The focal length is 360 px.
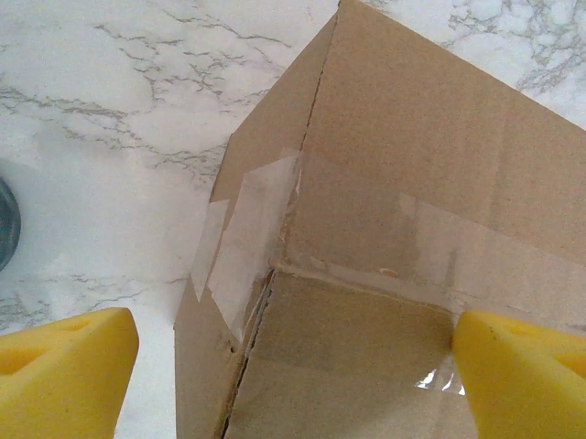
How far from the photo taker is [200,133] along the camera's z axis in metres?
0.233

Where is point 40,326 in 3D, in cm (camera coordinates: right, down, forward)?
(-5.6, 2.5, 8.0)

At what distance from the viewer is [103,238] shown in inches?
8.48

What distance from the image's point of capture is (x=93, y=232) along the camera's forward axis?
0.214 m

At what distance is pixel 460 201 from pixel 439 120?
0.022m

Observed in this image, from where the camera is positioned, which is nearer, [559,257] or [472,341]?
[472,341]

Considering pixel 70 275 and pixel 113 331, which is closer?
pixel 113 331

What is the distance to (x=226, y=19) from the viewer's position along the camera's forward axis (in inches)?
9.35

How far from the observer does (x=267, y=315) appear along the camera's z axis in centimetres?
7.7

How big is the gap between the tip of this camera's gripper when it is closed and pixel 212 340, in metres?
0.027

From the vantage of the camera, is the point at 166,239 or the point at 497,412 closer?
the point at 497,412

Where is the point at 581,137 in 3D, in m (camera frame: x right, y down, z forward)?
(0.091, -0.025, 0.111)

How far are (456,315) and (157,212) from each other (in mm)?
186

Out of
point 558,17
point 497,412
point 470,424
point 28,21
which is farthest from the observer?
point 558,17

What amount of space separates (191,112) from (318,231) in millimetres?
181

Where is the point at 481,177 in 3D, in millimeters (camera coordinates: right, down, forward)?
(52, -11, 97)

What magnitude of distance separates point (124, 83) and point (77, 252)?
106 mm

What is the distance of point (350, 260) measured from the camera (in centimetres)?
8.3

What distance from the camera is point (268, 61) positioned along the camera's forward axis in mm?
247

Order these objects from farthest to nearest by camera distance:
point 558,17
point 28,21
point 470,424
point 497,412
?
point 558,17 > point 28,21 > point 470,424 > point 497,412

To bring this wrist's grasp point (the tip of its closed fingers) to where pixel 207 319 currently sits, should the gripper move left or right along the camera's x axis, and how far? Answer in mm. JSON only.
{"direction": "left", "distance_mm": 30}

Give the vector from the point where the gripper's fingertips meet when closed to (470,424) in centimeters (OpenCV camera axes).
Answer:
(4.8, 2.8, 0.3)

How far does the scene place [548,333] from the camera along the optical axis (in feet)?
0.249

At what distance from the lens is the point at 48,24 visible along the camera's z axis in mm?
204

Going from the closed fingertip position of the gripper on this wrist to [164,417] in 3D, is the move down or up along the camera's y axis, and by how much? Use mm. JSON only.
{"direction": "down", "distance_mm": 99}

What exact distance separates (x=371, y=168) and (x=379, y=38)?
0.124 ft

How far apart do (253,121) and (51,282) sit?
0.152 meters
